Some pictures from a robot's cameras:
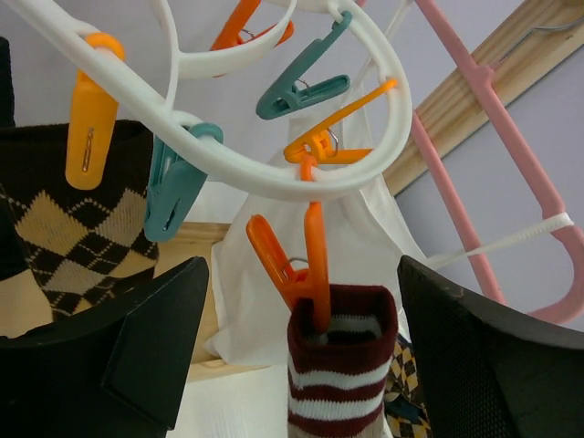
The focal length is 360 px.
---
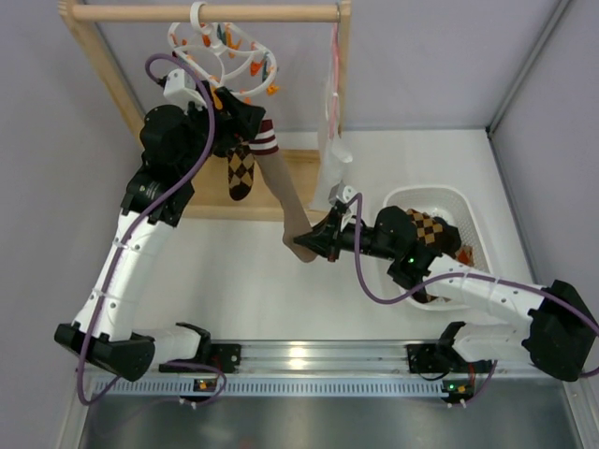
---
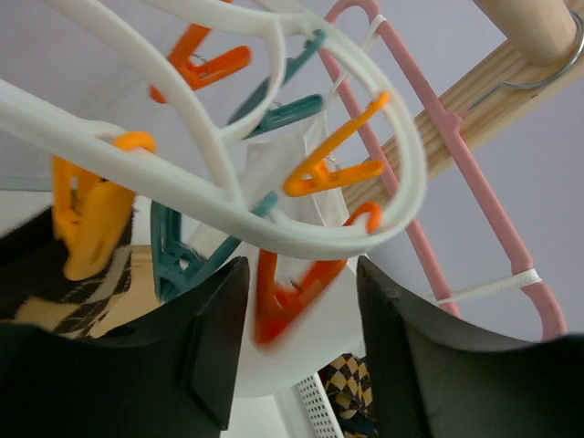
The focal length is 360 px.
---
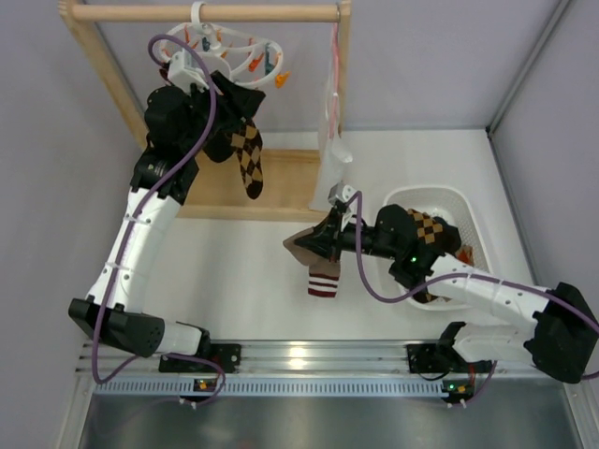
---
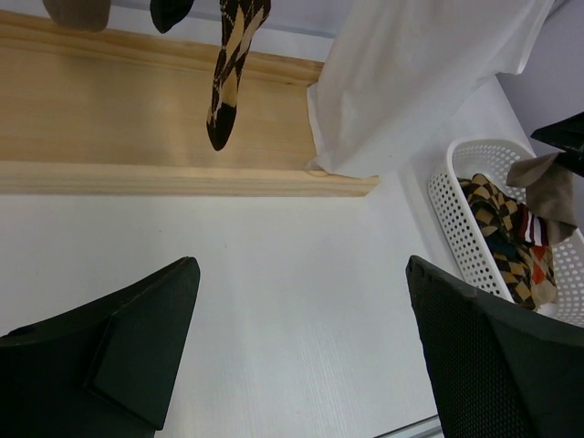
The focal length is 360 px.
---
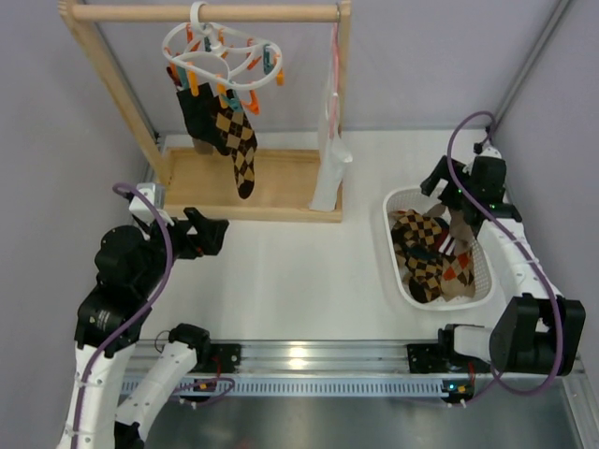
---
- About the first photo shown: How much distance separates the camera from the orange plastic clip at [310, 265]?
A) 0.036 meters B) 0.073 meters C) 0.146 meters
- C
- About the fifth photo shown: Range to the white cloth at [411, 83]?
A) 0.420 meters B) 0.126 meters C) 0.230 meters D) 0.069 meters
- A
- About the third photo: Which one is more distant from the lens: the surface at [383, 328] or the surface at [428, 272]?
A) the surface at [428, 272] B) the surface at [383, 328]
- A
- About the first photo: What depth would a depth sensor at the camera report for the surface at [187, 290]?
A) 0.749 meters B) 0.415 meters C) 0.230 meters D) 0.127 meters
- D
